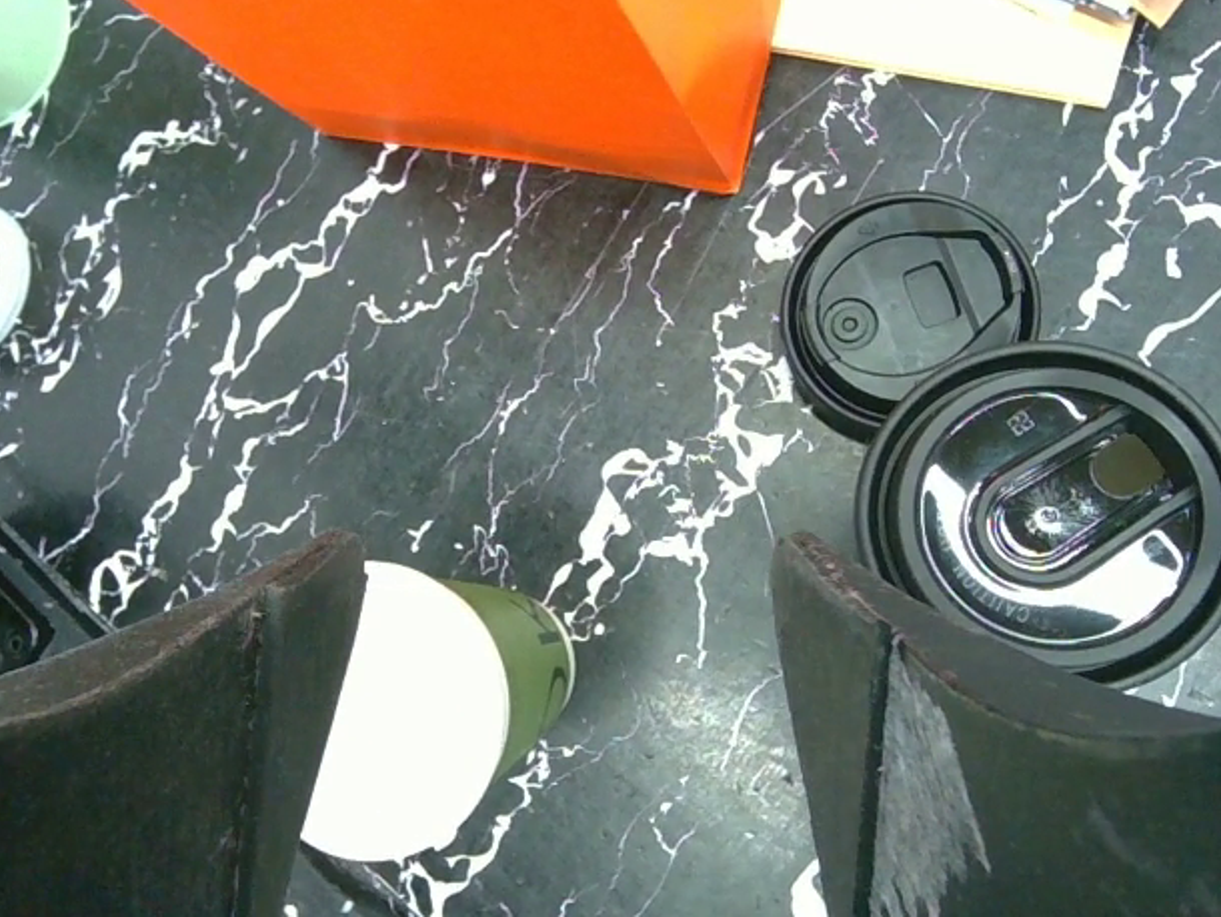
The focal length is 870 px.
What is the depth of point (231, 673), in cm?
9.8
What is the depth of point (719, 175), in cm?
33.3
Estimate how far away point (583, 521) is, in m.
0.36
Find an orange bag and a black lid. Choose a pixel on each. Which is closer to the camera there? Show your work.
Orange bag: pixel (571, 61), depth ≈ 25.8 cm
Black lid: pixel (907, 295), depth ≈ 29.8 cm
Comparison: 25.8 < 29.8
Answer: orange bag
